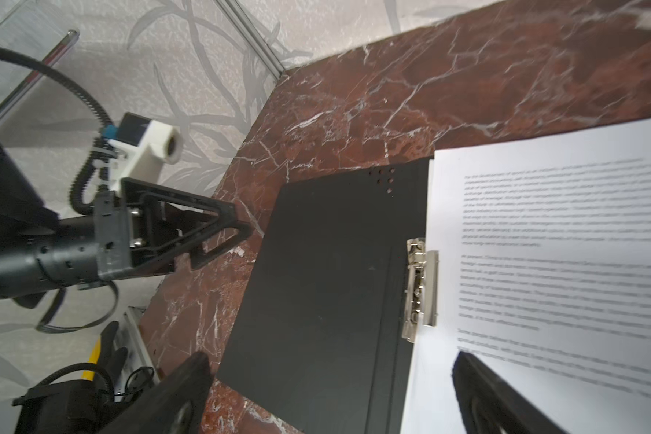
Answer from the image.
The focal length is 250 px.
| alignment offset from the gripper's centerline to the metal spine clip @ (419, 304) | 9.2 centimeters to the right, then 9.1 centimeters down |
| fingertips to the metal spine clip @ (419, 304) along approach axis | 12.1 centimeters |
